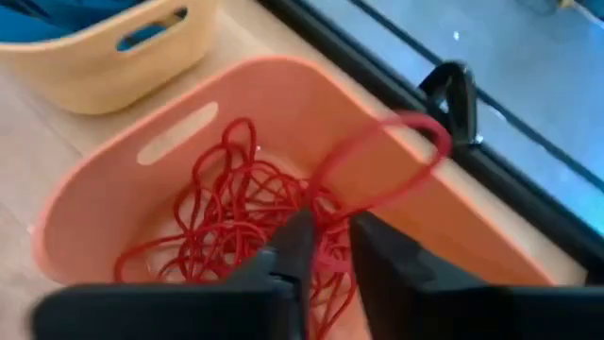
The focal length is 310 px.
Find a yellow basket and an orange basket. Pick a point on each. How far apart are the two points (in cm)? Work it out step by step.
Yellow basket: pixel (91, 76), depth ≈ 16.3 cm
Orange basket: pixel (111, 199), depth ≈ 13.9 cm
Difference across the image ≈ 6.8 cm
Depth difference = 16.3 - 13.9 = 2.4 cm
Straight-line distance = √(difference across the image² + depth difference²) = √(6.8² + 2.4²) = 7.2 cm
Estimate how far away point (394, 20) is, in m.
1.731
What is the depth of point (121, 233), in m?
0.155
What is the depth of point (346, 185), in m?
0.206
